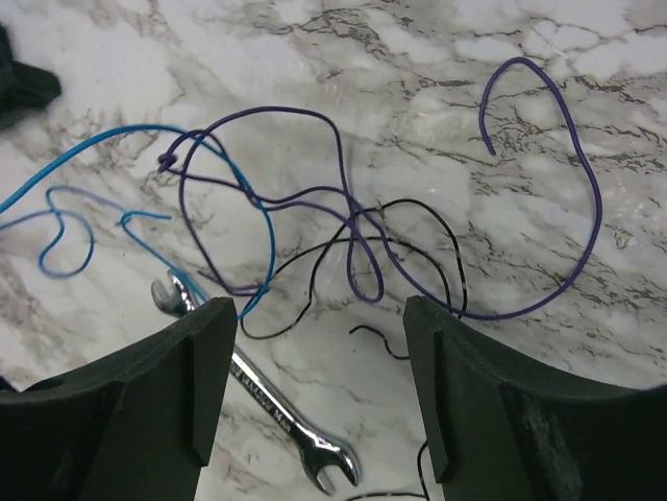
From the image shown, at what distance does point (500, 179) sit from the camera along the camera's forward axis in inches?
6.32

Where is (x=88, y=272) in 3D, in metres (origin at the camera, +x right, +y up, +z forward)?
(-0.156, -0.013, 0.255)

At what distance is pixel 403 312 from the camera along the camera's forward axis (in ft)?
0.596

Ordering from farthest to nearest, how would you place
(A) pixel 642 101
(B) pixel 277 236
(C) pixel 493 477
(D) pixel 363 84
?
(B) pixel 277 236
(D) pixel 363 84
(A) pixel 642 101
(C) pixel 493 477

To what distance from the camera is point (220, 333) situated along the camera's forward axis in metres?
0.128

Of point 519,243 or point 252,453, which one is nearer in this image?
point 519,243

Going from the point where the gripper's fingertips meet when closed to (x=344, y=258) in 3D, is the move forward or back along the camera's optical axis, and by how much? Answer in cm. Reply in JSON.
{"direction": "forward", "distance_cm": 4.0}

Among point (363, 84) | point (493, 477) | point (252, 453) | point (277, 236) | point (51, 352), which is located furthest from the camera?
point (51, 352)

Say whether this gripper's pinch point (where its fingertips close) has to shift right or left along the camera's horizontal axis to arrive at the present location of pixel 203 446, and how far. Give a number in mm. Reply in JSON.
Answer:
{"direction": "left", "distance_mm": 31}

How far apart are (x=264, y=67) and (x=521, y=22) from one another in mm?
111

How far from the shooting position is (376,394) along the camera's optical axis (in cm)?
19.2

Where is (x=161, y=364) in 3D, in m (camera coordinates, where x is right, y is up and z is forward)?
(-0.037, -0.024, 0.086)

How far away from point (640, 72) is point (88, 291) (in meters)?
0.300

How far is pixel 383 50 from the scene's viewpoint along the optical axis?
6.71 inches

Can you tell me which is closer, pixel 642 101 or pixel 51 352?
pixel 642 101

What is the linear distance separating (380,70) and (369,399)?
148 millimetres

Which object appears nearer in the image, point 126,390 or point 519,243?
point 126,390

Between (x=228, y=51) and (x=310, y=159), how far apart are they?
68 mm

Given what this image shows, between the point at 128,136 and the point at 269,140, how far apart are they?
9.1 centimetres

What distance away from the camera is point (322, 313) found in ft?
0.648

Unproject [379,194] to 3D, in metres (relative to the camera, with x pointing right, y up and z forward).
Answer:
(0.019, 0.025, 0.179)

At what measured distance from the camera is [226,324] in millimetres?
135

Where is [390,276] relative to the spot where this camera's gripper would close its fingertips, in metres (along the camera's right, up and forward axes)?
(0.030, 0.009, 0.033)

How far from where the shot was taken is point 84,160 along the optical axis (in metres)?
0.243

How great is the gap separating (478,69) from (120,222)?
0.206 metres

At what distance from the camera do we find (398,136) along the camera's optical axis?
17.3 centimetres

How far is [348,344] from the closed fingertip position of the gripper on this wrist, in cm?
5.3
